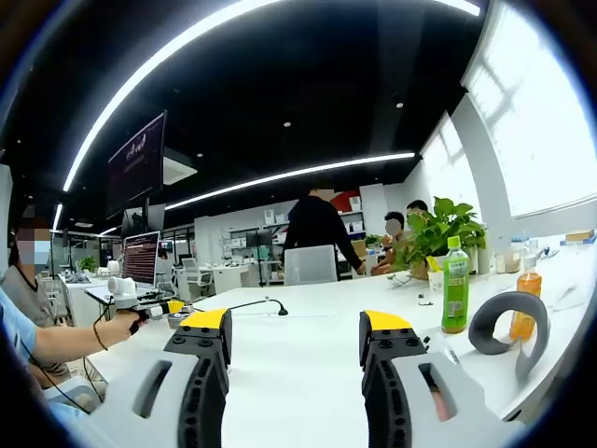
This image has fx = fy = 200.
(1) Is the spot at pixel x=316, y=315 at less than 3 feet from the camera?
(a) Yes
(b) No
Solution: (a) Yes
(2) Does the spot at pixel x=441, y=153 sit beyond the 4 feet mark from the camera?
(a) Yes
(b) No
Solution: (a) Yes
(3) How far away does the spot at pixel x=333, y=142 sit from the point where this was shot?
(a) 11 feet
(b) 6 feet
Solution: (a) 11 feet
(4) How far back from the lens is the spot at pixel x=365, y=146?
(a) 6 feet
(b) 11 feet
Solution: (b) 11 feet
